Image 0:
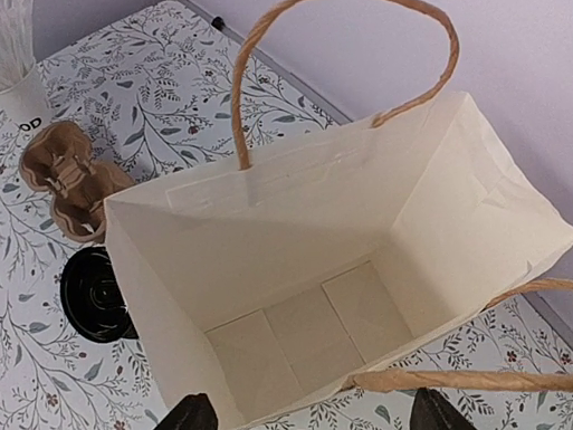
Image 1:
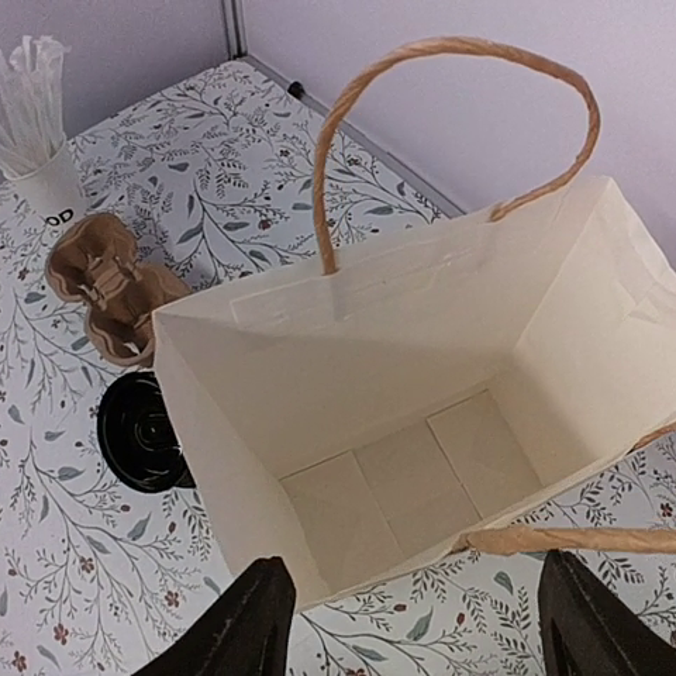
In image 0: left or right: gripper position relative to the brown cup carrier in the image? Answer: Right.
